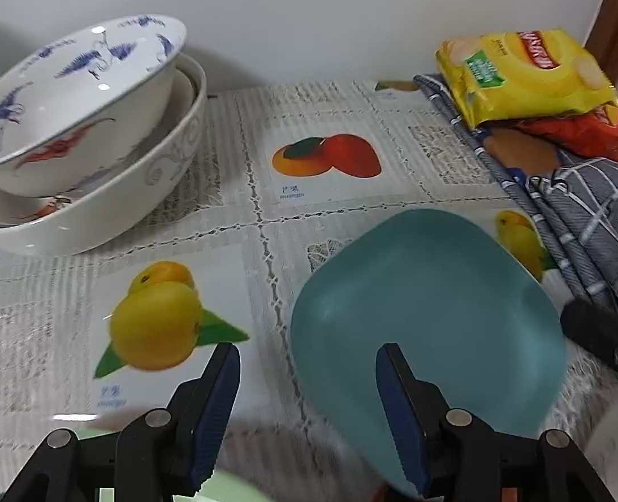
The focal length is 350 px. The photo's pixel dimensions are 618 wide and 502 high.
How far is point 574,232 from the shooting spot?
7.72 inches

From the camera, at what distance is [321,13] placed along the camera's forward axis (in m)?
0.281

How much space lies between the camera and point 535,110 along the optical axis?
0.829 ft

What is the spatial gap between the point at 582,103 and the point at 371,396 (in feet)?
1.055

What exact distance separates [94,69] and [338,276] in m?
0.262

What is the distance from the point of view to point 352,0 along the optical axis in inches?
10.83

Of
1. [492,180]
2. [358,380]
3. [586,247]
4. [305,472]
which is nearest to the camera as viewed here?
[305,472]

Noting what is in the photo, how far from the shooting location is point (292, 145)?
0.267m

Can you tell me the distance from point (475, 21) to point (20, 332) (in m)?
0.527

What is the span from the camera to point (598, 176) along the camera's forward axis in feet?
0.721

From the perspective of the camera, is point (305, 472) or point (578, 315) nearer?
point (578, 315)

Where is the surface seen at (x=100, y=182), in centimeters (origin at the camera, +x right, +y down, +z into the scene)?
(-11.8, -4.0, 17.0)

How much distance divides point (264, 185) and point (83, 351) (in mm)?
160

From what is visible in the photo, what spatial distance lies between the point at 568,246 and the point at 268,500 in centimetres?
24.8

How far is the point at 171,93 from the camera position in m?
0.200

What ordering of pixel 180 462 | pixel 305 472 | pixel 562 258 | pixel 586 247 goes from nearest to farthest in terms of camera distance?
pixel 180 462, pixel 305 472, pixel 586 247, pixel 562 258

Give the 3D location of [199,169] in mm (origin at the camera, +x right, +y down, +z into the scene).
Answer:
(-81, -62, 247)

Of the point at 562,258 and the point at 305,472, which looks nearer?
the point at 305,472

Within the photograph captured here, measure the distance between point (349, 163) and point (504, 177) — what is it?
5.42 inches

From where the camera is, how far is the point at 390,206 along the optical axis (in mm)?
238

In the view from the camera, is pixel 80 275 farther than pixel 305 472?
Yes

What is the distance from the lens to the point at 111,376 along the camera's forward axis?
155mm

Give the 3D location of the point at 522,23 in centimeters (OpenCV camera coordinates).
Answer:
(28.0, -30.3, 31.9)
